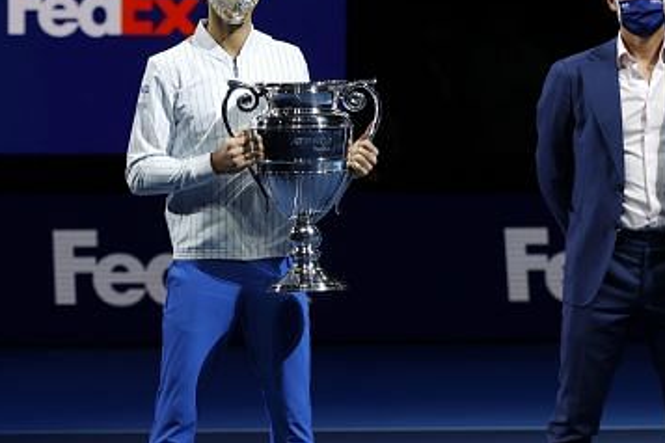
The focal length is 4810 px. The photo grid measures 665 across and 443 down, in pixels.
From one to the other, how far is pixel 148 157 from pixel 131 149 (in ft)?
1.24

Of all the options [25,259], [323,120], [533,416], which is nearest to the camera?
[323,120]

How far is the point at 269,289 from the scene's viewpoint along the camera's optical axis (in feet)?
51.7

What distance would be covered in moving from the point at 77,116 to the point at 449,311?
10.6 ft

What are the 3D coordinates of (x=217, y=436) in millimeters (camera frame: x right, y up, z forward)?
(-591, -1102, 24628)

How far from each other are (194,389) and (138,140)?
0.86 metres

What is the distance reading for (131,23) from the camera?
34827mm

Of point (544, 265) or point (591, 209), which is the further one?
point (544, 265)

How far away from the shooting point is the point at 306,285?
15.4 metres

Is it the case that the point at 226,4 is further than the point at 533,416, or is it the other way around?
the point at 533,416

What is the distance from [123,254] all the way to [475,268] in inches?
100

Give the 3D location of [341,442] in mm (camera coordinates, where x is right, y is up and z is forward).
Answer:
(47, -1115, 24300)

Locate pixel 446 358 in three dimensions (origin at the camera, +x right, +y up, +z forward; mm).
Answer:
(763, -920, 32341)

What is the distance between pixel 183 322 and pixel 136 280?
57.0 feet

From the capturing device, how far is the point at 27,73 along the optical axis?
114 feet

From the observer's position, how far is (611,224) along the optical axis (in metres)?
16.1

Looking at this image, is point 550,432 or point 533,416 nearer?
point 550,432

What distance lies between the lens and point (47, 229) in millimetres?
32947

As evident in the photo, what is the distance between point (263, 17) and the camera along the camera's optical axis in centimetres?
3455

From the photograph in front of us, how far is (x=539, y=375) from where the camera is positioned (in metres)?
30.5

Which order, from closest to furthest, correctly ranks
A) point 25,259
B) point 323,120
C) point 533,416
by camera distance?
point 323,120 < point 533,416 < point 25,259

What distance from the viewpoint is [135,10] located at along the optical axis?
3480cm

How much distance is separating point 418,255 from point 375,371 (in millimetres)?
2773
